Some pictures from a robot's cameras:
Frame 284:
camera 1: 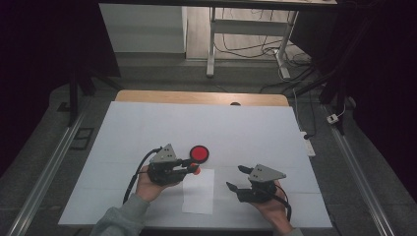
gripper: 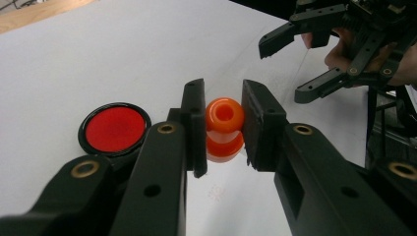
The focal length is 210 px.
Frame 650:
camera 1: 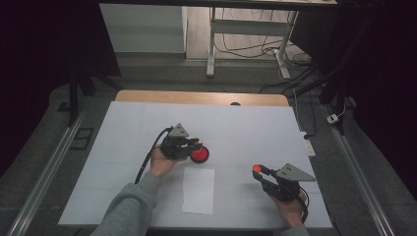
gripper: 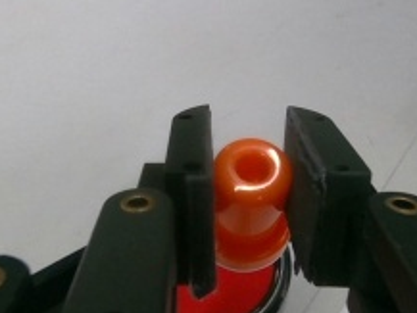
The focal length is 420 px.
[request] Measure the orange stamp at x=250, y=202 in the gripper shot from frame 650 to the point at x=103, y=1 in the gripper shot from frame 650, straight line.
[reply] About 23.1 cm
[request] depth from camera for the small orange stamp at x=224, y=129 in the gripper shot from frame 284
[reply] About 10.1 cm
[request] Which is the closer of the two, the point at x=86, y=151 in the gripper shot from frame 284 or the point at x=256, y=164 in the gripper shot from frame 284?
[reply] The point at x=256, y=164 in the gripper shot from frame 284
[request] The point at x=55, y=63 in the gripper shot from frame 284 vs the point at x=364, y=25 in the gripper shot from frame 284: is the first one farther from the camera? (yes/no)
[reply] Yes
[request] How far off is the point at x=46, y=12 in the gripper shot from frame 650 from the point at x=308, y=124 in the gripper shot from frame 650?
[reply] About 22.9 cm
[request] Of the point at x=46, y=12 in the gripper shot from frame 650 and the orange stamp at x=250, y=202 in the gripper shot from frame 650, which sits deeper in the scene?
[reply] The point at x=46, y=12 in the gripper shot from frame 650
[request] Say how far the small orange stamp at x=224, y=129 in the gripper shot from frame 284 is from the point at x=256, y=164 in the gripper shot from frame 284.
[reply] About 2.2 cm
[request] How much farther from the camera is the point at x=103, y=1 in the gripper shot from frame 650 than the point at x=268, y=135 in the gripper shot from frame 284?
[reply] 19.8 cm
